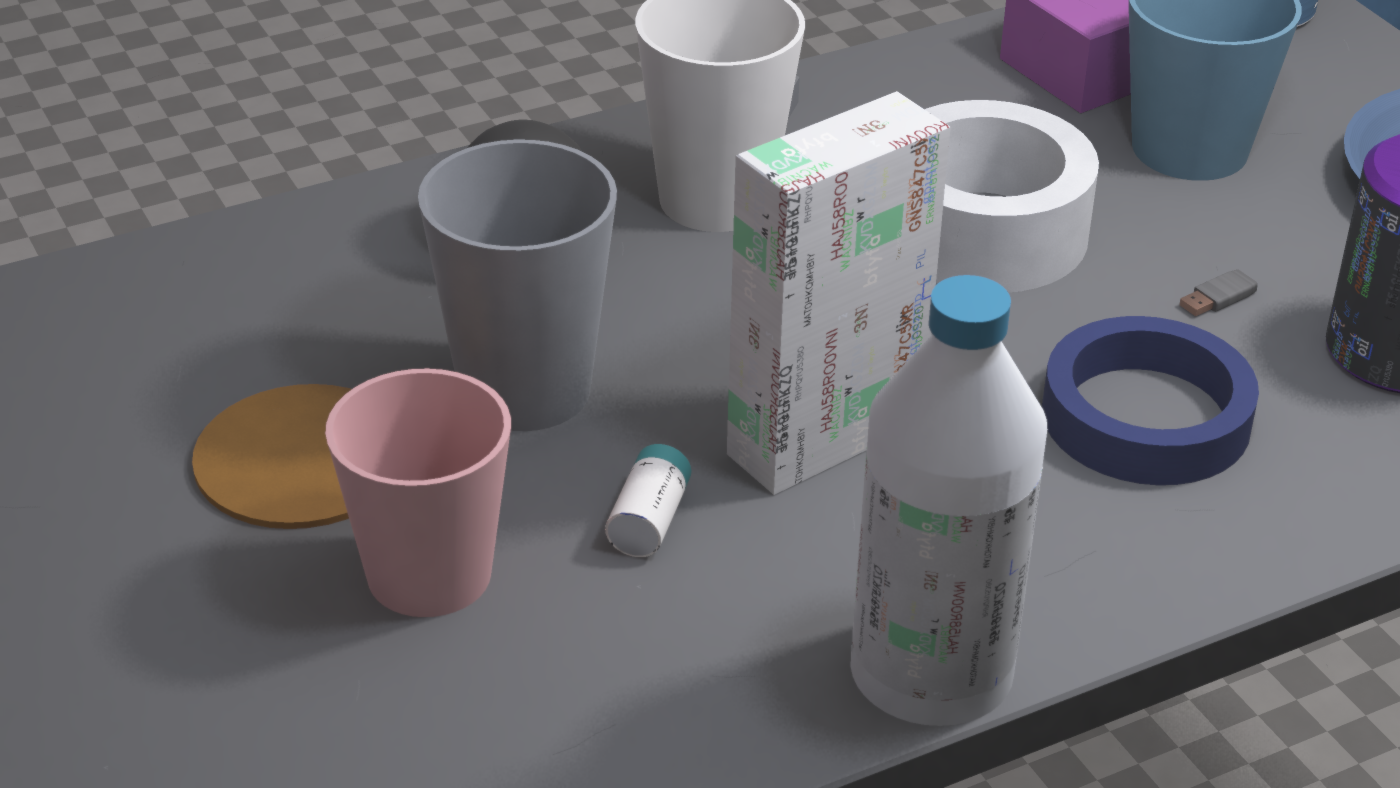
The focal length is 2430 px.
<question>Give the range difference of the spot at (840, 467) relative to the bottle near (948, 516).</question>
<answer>20.1 centimetres</answer>
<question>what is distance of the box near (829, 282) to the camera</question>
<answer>106.4 centimetres</answer>
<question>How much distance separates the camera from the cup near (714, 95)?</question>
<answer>122.3 centimetres</answer>
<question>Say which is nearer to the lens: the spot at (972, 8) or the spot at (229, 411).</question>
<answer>The spot at (229, 411)</answer>
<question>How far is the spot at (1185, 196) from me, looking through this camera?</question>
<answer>132.1 centimetres</answer>
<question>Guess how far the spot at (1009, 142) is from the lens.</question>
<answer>129.8 centimetres</answer>
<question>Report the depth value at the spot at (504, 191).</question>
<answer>115.4 centimetres</answer>
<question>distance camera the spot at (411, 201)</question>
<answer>130.5 centimetres</answer>
